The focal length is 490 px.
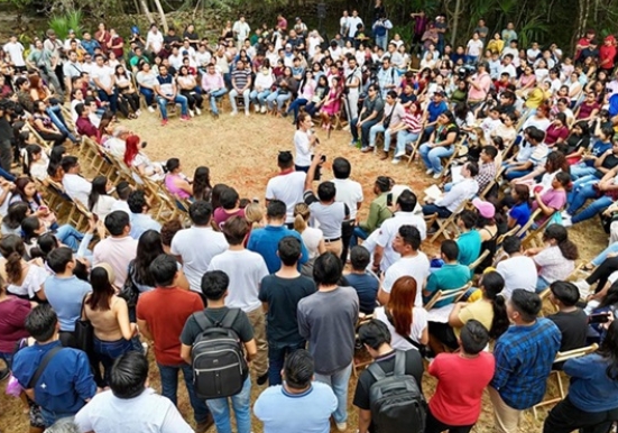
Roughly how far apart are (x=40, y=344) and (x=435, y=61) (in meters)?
13.1

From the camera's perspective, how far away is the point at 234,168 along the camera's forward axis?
982 cm

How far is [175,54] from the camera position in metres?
13.3

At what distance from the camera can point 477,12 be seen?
15591 mm

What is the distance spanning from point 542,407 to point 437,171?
5.31 metres

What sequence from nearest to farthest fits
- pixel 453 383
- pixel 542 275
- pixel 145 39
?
pixel 453 383, pixel 542 275, pixel 145 39

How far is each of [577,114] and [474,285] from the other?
19.7 ft

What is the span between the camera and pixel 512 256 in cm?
530

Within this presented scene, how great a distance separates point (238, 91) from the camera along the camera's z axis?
12.5 metres

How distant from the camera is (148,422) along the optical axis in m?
2.78

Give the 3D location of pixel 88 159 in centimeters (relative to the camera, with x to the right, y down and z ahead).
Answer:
(-443, -113, 985)

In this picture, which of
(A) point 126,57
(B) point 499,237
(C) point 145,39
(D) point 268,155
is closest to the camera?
(B) point 499,237

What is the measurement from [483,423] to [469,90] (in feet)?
27.6

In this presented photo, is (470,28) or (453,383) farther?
(470,28)

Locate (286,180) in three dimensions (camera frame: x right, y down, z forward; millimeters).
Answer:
(-278, -450, 6108)

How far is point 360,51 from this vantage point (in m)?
13.8

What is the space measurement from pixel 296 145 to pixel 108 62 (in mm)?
7045

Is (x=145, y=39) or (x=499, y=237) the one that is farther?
(x=145, y=39)

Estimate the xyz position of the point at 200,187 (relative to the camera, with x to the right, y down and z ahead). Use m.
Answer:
(-1.46, -0.38, 6.60)

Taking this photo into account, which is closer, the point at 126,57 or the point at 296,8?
the point at 126,57

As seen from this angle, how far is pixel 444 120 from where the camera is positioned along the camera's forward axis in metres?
9.40

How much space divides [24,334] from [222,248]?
1.80m

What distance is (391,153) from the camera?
34.5 feet
